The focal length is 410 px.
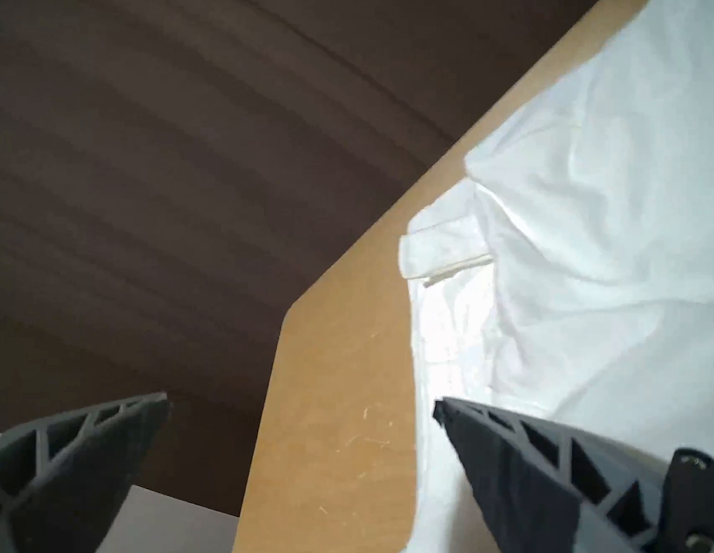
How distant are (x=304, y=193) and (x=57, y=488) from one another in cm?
98.4

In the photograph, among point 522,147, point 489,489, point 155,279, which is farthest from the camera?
point 155,279

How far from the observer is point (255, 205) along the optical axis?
3.437 ft

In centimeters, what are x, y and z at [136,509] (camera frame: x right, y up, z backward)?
(-57.9, -63.0, -96.2)

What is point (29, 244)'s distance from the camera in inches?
49.02

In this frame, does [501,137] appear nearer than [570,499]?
No

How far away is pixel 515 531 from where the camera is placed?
0.256 feet

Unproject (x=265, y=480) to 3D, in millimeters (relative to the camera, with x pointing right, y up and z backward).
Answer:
(-75, -175, -331)

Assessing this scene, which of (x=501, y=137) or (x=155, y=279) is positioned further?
(x=155, y=279)

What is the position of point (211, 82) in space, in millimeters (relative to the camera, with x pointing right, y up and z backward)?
(-300, 415, -817)

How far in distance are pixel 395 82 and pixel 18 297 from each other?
5.682ft

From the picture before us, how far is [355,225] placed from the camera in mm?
1075

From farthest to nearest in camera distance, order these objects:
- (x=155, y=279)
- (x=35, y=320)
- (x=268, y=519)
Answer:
(x=35, y=320) → (x=155, y=279) → (x=268, y=519)

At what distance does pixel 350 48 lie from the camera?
760 millimetres

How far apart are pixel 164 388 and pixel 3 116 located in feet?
4.804

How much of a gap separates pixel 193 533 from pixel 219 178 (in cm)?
97.1

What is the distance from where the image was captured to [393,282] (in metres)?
0.314

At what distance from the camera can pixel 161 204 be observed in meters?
1.068

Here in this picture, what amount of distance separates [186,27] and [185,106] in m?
0.174

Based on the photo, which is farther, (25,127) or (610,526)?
(25,127)

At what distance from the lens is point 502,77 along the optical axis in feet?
2.567

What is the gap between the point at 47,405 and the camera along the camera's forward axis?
1596 mm

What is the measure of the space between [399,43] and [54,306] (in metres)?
1.653
